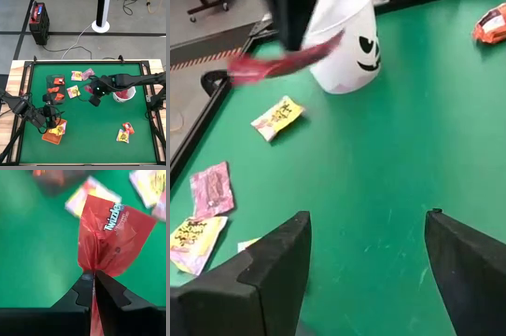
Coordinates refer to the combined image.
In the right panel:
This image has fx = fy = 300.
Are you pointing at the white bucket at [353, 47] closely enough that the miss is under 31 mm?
No
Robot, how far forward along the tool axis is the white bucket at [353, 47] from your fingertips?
About 359 mm
